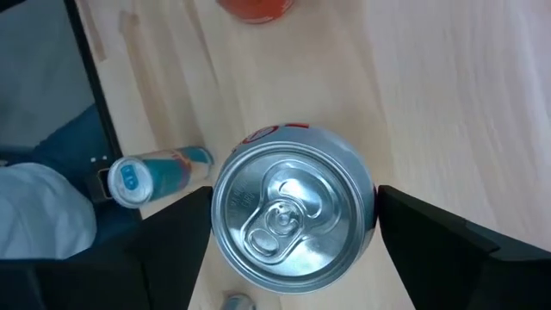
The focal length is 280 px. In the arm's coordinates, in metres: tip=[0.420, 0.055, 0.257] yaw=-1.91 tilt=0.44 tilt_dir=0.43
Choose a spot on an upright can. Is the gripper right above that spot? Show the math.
Upright can: at (293, 219)
Where the gripper would land: (301, 201)
Error right in the picture ~ 0.000 m
Error up in the picture ~ -0.003 m
Picture right, in the arm's axes = (cos(yaw), sin(yaw)) = (cos(-1.91), sin(-1.91)) = (-0.333, -0.943)
Picture up, in the arm's axes = (-sin(yaw), cos(yaw)) = (0.943, -0.333)
Move = error right * picture right + error up * picture up = 0.000 * (-0.333, -0.943) + (-0.003) * (0.943, -0.333) = (-0.003, 0.001) m
Target = tip + move = (0.420, 0.055) + (-0.003, 0.001) = (0.417, 0.056) m
Distance to move = sqrt((-0.003)**2 + 0.001**2) = 0.003 m
Lined up (within 0.02 m)? 0.003 < 0.02, so yes
